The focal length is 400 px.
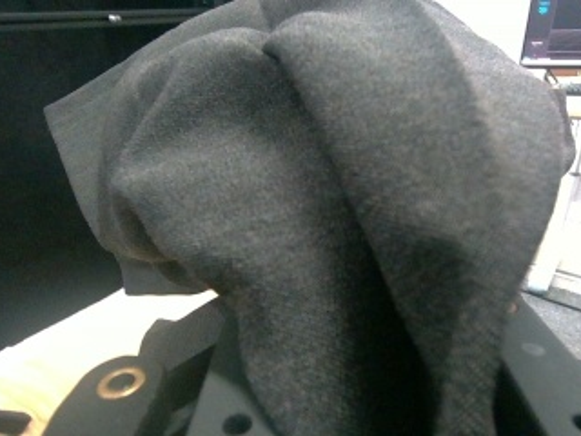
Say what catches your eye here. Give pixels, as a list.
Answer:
- dark grey garment [336,208]

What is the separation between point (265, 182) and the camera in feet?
0.229

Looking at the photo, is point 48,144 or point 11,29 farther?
point 48,144

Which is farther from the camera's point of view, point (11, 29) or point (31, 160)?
point (31, 160)

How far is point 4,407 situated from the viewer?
0.534 metres

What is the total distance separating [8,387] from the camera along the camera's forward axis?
0.564m

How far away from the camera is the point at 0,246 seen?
118.1cm

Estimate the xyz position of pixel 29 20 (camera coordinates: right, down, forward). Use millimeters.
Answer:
(-638, -485, 1015)

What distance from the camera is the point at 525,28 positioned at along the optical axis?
145.6 cm

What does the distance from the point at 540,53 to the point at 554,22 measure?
11.1 centimetres

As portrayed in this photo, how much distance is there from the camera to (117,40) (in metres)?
1.188

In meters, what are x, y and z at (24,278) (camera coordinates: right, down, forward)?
(-0.795, 0.183, 1.242)

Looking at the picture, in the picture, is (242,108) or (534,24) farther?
(534,24)

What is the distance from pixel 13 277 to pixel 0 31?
0.671m

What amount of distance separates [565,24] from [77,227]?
1.859 m

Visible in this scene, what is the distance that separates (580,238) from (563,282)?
1.195ft

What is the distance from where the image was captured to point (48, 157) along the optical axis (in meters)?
1.197

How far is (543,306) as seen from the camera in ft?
4.749
